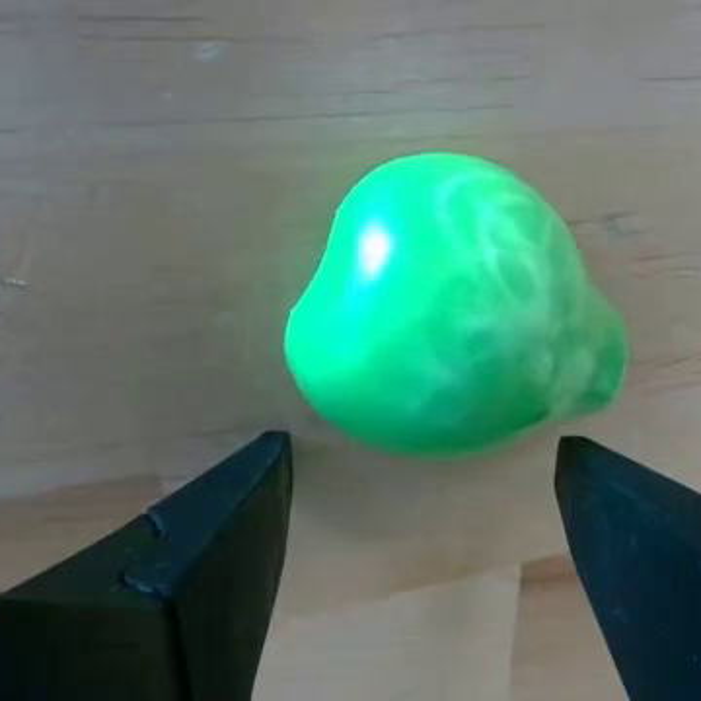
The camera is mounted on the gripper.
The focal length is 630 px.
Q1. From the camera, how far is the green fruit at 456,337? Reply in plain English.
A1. Roughly 82 mm.

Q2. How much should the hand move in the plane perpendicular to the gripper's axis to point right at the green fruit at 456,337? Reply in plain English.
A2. Jog 2 mm to the right and 30 mm up.

